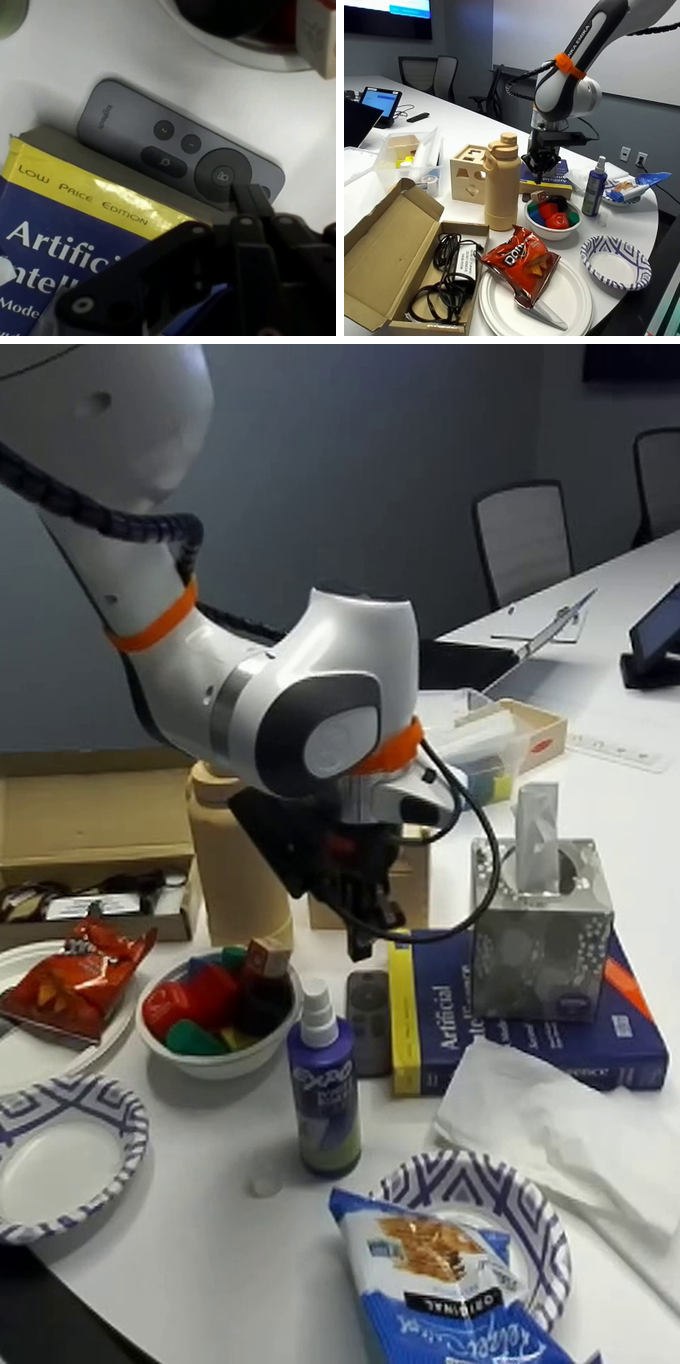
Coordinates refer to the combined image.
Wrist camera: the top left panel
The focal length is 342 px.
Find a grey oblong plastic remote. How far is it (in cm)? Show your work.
Pixel: (178, 145)
Edge pixels: (164, 183), (196, 122)
Size in pixels = √((196 - 164)² + (183 - 122)²) = 69 px
Physical size ≈ 4.5 cm
Depth = focal length · physical size / size in pixels = 342 · 4.5 / 69 = 22.3 cm
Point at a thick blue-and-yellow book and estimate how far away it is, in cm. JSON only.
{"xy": [61, 221], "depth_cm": 19.4}
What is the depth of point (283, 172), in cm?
23.4
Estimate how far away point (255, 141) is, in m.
0.231
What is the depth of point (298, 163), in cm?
23.8
